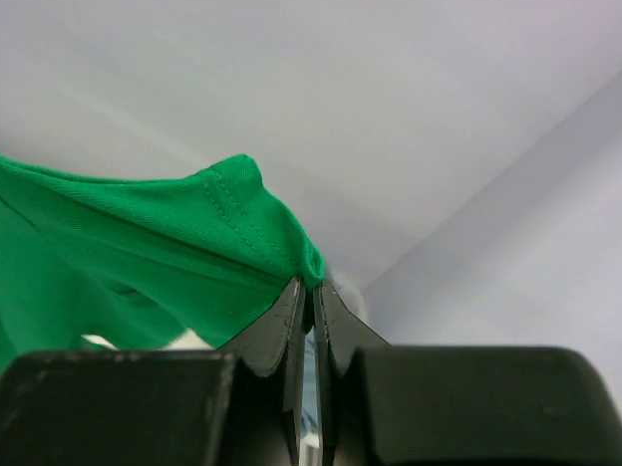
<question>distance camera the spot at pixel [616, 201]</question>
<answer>I'd say 18.4 in.</answer>
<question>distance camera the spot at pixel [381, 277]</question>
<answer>I'd say 32.3 in.</answer>
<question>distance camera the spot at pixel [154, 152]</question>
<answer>I'd say 26.4 in.</answer>
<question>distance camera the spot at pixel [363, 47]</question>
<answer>I'd say 20.9 in.</answer>
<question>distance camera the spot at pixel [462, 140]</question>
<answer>I'd say 24.1 in.</answer>
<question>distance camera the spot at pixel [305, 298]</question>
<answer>I'd say 4.8 in.</answer>
